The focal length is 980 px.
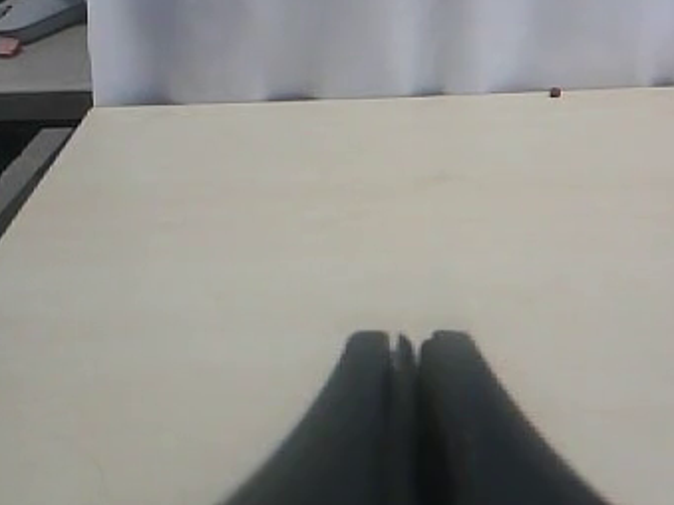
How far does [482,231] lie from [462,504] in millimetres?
450

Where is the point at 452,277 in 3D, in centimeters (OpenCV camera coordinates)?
(5.8, 1.3, 49.0)

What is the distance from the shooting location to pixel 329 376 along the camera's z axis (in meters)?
0.433

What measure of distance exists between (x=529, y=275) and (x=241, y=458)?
17.3 centimetres

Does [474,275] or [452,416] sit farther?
[474,275]

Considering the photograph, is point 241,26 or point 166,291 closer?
point 166,291

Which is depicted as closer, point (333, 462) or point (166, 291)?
point (333, 462)

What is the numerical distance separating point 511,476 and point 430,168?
51.4 cm

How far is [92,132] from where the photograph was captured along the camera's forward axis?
67.7 cm

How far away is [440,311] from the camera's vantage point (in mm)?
467

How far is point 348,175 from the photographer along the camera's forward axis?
1.936ft

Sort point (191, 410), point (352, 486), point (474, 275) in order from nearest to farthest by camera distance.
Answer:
point (352, 486) < point (191, 410) < point (474, 275)

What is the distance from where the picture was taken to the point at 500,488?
0.081 meters

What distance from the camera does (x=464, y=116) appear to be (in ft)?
2.126

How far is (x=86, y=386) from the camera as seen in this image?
448mm

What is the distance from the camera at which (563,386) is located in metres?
0.414

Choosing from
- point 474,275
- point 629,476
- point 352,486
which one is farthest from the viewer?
point 474,275

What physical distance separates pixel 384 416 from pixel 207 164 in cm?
53.7

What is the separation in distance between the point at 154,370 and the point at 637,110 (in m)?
0.363

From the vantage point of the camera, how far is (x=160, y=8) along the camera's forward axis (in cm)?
66.2

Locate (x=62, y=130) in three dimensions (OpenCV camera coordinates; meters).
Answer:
(-0.266, -0.120, 0.981)

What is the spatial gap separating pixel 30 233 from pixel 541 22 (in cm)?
34.7

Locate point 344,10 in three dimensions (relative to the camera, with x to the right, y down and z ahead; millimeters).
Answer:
(5, -162, 648)
